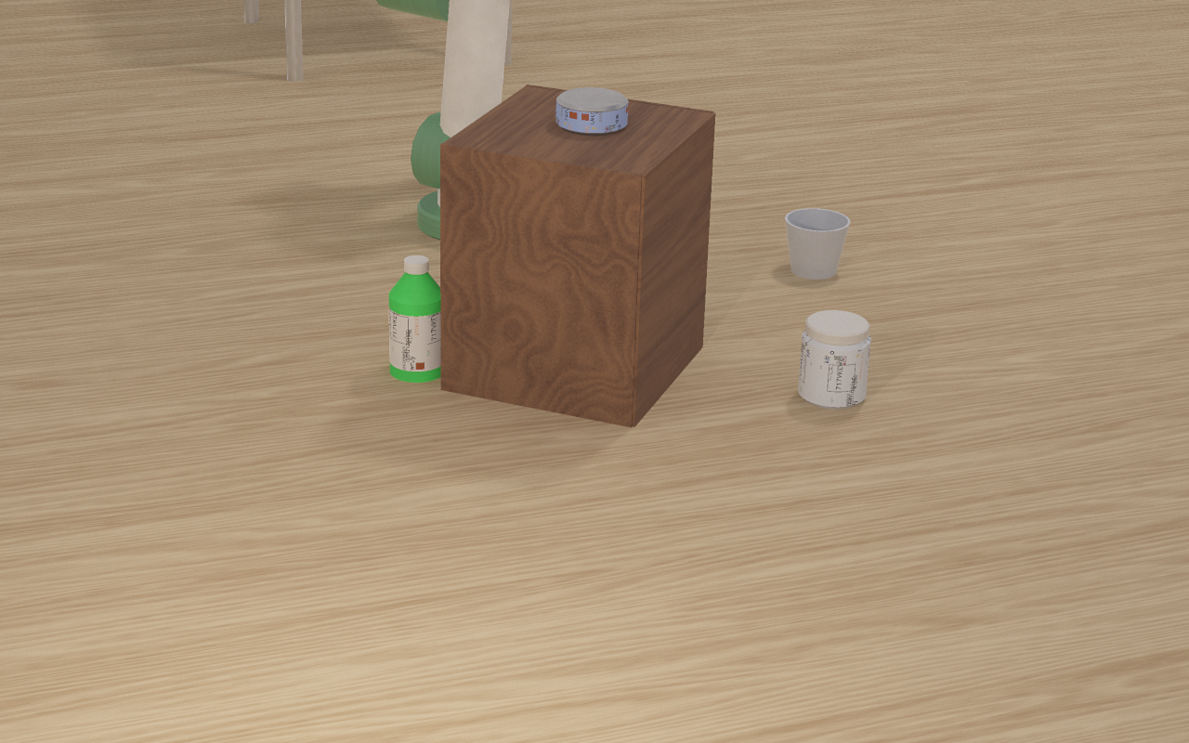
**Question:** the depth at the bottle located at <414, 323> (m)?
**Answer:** Approximately 2.56m.

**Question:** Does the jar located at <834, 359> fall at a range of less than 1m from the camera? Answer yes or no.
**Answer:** No.

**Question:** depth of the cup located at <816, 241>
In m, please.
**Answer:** Approximately 2.89m.

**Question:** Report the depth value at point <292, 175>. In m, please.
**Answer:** Approximately 3.25m.

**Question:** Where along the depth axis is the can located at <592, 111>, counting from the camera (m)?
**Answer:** Approximately 2.47m.

